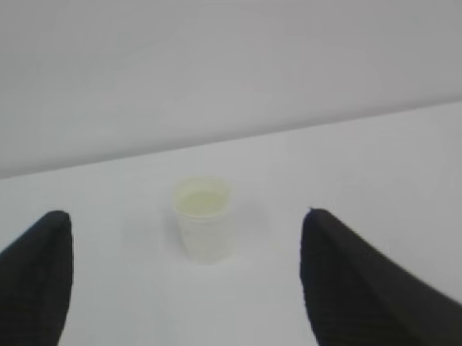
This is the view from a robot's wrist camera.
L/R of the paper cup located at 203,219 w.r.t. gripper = right
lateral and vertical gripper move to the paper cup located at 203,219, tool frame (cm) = right 2.2, down 18.7
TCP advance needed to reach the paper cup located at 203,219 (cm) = 30.2
